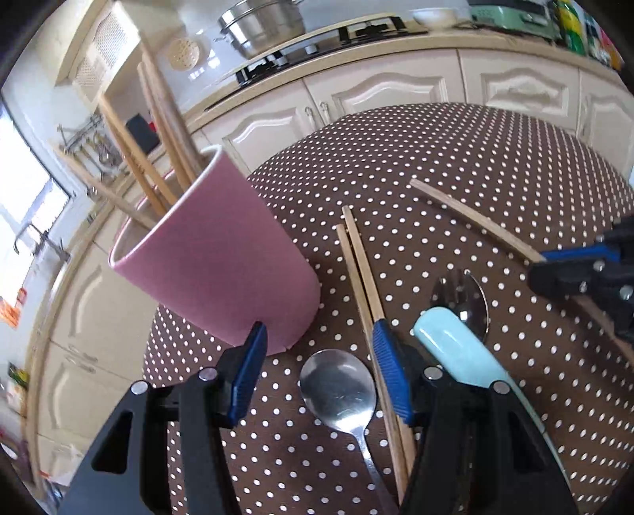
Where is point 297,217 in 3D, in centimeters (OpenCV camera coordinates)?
(-2.1, -4.5, 22.8)

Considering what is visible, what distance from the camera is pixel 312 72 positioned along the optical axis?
1.490 ft

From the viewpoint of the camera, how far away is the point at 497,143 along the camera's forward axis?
7.26 inches

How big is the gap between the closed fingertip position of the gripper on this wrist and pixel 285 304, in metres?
0.022

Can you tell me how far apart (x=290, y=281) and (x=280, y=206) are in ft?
0.454

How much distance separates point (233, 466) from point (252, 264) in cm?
13.8

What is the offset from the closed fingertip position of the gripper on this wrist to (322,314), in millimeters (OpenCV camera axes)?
(3, -2, 29)

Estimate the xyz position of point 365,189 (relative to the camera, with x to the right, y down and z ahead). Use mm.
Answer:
(42, -70, 215)

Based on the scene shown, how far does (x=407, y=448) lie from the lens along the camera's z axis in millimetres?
90

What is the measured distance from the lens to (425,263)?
0.151 meters

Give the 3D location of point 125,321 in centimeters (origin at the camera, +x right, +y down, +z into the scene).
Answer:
(-78.5, 22.9, 73.8)

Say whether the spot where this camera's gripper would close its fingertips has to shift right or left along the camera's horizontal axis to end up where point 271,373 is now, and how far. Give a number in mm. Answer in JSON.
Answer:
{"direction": "left", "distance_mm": 31}

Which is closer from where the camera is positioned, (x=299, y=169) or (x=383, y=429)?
(x=383, y=429)

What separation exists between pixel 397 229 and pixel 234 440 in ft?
0.630

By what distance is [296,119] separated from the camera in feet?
1.925

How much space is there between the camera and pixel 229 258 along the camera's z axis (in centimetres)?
9.8

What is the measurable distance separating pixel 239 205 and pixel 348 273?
95 mm

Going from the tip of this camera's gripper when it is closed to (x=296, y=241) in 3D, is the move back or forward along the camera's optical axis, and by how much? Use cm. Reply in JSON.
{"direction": "forward", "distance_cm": 7.9}

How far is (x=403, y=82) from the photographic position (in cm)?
43.2

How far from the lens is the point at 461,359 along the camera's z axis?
9.8 centimetres

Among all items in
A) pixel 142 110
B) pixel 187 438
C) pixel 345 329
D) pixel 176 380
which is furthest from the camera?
pixel 142 110

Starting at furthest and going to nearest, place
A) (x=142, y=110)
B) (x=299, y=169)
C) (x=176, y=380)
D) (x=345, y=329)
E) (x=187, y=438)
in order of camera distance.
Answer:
(x=142, y=110)
(x=299, y=169)
(x=176, y=380)
(x=345, y=329)
(x=187, y=438)

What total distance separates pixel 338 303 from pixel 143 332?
40.81 inches

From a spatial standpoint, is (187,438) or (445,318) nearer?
(187,438)

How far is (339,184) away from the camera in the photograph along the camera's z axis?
9.17 inches

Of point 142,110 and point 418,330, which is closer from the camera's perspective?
point 418,330

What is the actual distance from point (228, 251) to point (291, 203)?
0.523ft
